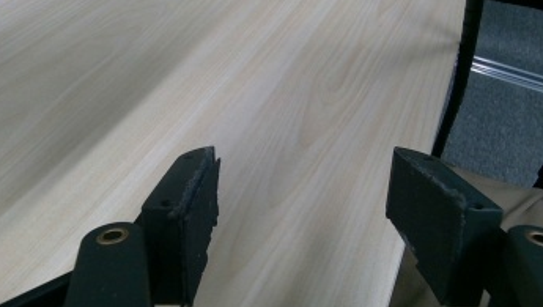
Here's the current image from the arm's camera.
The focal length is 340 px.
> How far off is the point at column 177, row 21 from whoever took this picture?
About 27.3 centimeters.
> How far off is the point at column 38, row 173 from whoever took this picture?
About 19.0 centimeters.
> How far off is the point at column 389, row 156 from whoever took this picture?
About 19.8 centimeters.
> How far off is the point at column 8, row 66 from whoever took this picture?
About 24.1 centimeters.
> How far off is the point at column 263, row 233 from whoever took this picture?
About 17.1 centimeters.
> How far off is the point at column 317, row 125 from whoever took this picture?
About 21.1 centimeters.
